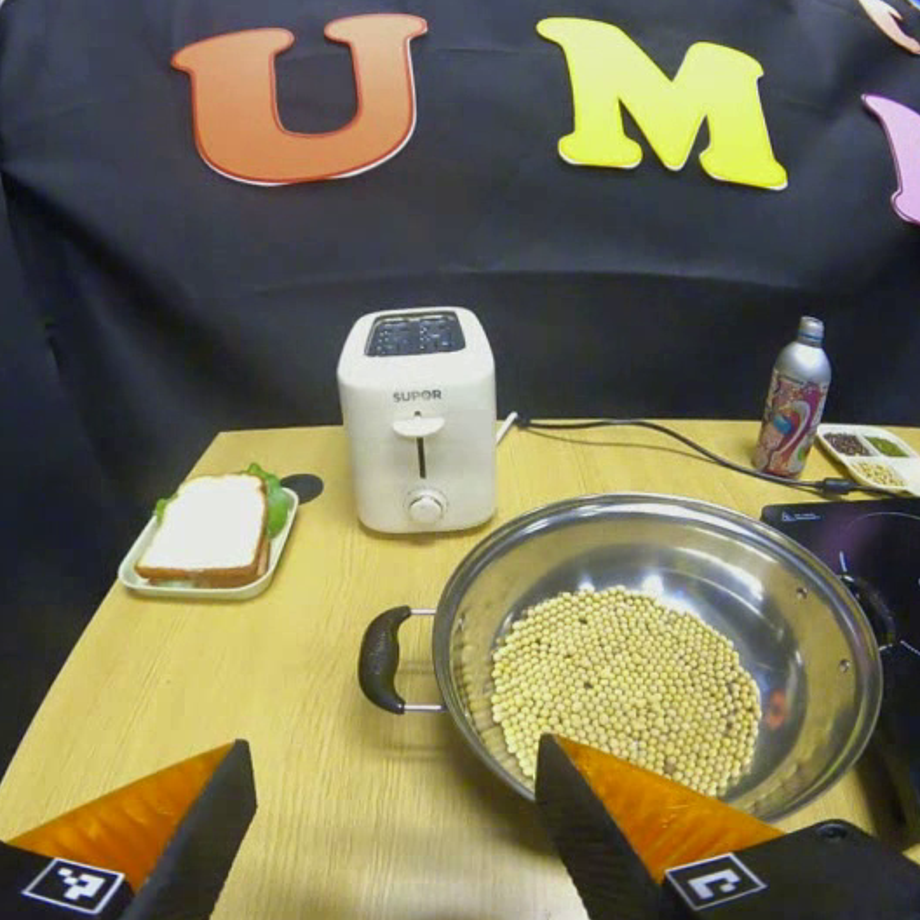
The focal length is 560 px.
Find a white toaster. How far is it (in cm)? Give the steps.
Location: (419, 352)
Opposite edges: (343, 423), (495, 417)
Size in pixels = √((495 − 343)² + (423 − 417)²) = 152 px
Actual size ≈ 10.9 cm
Distance = focal length × actual size / size in pixels = 560 × 10.9 / 152 = 40.2 cm
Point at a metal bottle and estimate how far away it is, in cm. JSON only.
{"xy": [798, 373], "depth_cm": 41.7}
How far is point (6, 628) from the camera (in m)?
0.540
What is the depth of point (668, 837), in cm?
8.4
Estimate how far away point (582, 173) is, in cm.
51.6
